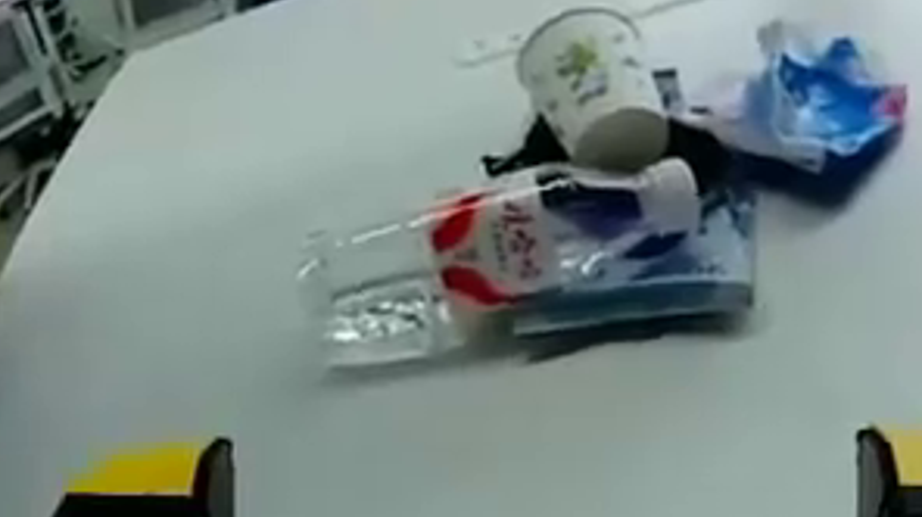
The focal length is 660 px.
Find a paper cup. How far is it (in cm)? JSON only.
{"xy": [580, 66], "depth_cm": 33.9}
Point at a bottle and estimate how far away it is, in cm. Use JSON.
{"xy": [403, 291], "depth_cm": 31.5}
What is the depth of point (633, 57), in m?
0.349
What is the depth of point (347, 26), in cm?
78.9
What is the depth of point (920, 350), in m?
0.225
